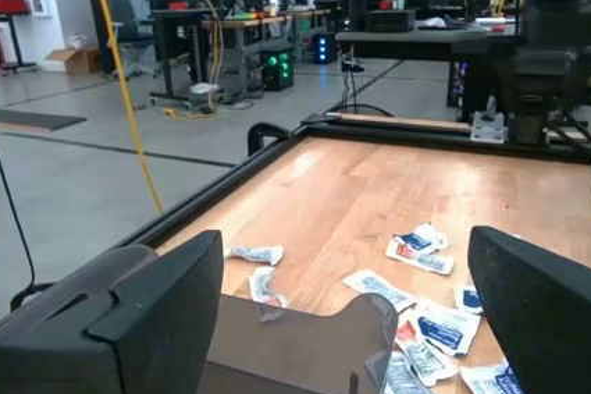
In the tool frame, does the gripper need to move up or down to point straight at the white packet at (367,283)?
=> down
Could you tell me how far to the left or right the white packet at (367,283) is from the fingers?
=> right: 5 centimetres
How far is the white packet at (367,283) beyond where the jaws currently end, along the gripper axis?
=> 24 centimetres
